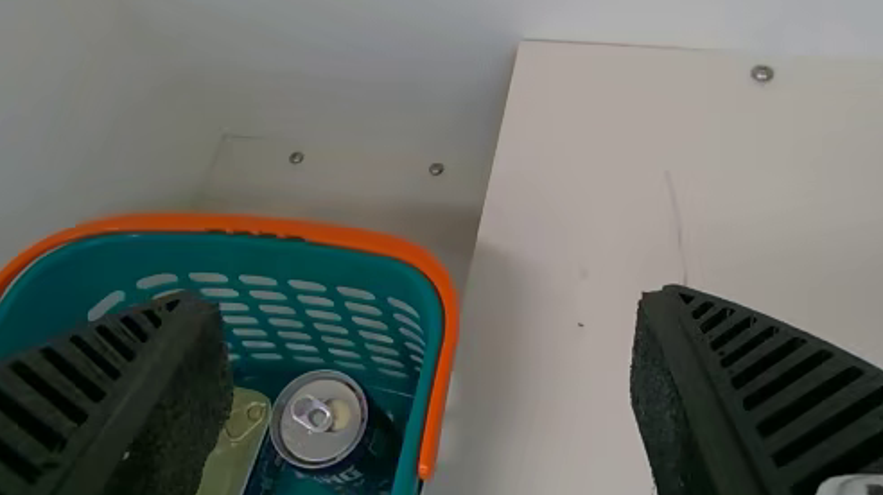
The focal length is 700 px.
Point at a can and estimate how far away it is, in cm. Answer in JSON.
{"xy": [331, 434], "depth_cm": 37.5}
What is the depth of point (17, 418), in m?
0.083
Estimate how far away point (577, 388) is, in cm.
38.5
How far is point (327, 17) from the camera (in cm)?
52.6
